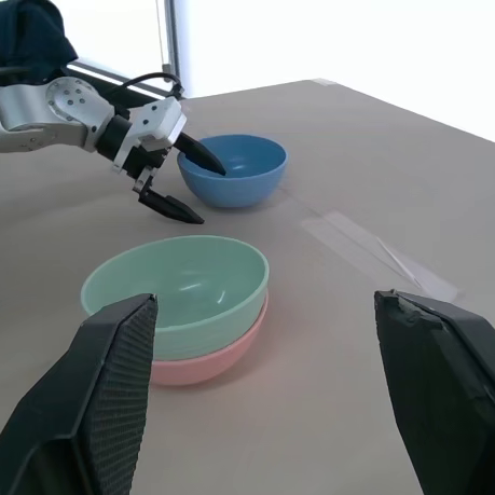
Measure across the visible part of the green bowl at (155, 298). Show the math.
Actual size ~ 12.1 cm
Edges: (81, 298), (263, 298)
Apparent size = 263 - 81 = 182 px
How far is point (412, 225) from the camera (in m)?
0.483
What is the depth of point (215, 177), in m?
0.499
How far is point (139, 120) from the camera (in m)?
0.435
